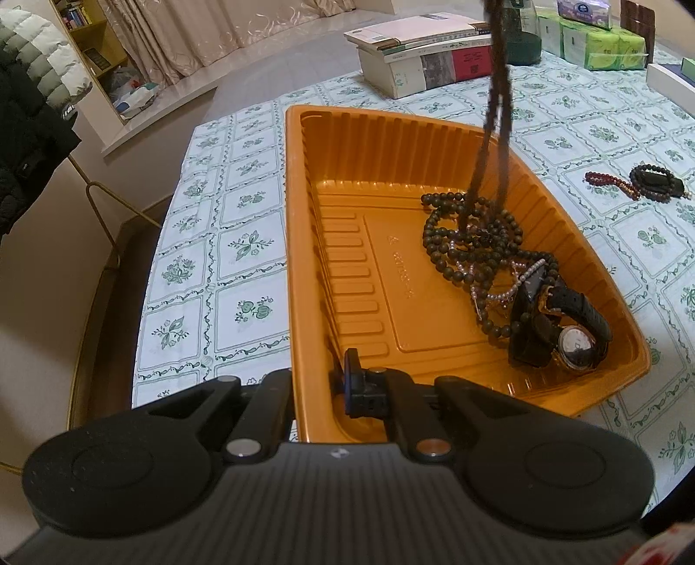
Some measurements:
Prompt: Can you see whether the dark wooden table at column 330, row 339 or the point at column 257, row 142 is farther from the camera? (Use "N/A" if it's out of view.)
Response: N/A

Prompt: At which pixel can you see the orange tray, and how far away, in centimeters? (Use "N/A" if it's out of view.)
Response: column 299, row 269, 14.2 centimetres

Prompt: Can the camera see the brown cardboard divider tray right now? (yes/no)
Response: no

